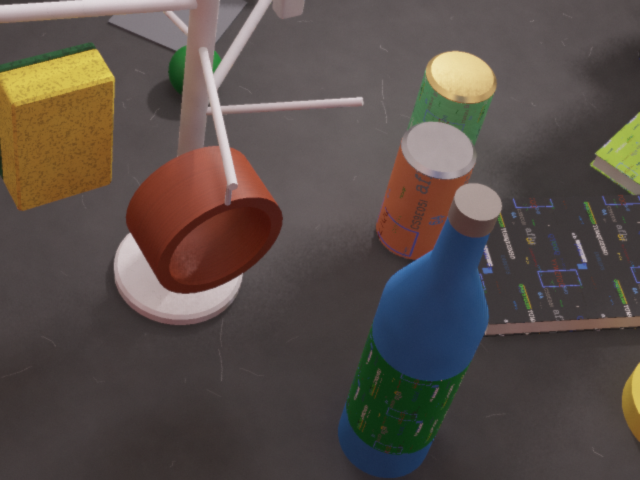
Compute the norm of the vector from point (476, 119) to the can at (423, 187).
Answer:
About 11.2 centimeters.
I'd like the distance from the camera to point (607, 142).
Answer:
About 118.4 centimeters.
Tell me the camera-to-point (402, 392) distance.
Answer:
About 83.2 centimeters.
